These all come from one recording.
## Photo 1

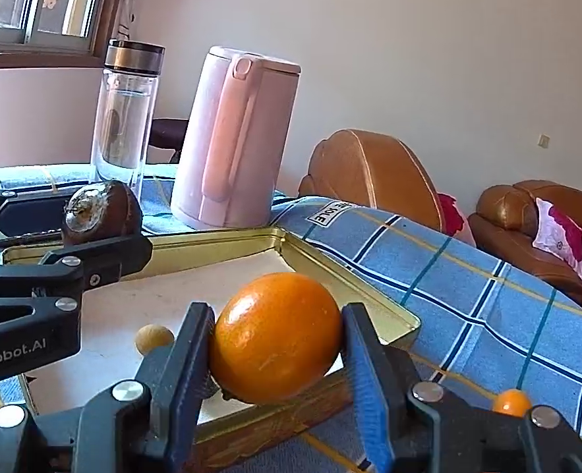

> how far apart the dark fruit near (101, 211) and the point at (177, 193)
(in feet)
about 1.2 ft
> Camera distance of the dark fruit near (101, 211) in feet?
about 0.5 ft
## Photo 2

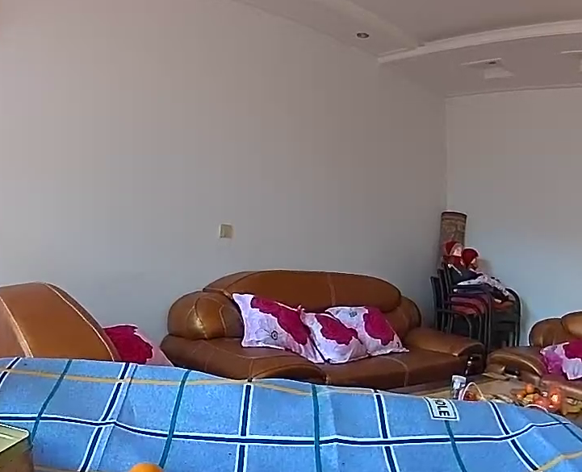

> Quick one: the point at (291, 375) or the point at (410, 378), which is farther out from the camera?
the point at (410, 378)
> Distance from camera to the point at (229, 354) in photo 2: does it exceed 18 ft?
no
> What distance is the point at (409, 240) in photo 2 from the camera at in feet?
about 14.5 ft
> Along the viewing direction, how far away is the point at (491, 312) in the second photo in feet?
about 12.4 ft
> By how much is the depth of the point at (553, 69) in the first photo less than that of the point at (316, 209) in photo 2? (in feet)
4.7 ft
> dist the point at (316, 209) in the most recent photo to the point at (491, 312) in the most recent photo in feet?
about 5.3 ft
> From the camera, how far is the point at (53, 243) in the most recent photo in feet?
about 8.2 ft
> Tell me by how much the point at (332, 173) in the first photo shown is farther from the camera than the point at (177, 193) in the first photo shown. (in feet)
about 4.0 ft
